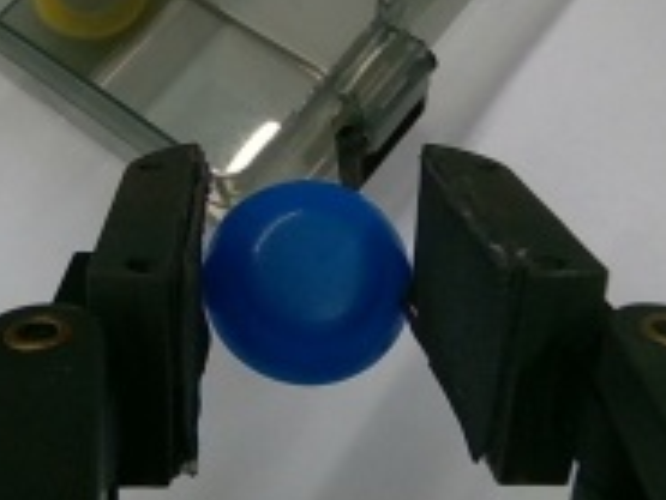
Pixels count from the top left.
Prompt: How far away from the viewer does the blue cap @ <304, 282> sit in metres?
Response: 0.10 metres.

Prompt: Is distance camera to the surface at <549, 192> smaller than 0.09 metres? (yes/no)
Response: No.

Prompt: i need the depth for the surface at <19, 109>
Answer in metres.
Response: 0.19 metres.

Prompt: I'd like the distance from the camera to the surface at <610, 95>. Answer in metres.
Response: 0.19 metres.

